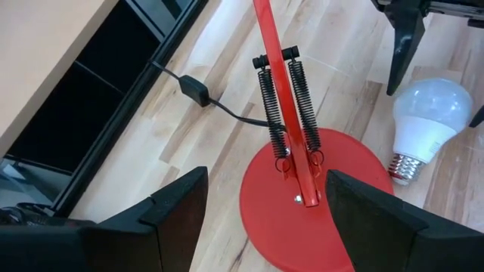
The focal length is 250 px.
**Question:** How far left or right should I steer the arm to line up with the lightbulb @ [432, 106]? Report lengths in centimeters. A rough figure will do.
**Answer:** Measured left/right from the fingertips, the lightbulb sits 15 cm right.

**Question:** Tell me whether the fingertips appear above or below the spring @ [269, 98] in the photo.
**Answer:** In the photo, the fingertips are below the spring @ [269, 98].

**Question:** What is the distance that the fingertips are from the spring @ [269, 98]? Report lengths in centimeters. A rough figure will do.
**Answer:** Straight-line range from the fingertips to the spring @ [269, 98]: 8 cm.

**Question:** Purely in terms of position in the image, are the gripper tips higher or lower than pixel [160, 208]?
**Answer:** In the image, the gripper tips appear higher than pixel [160, 208].

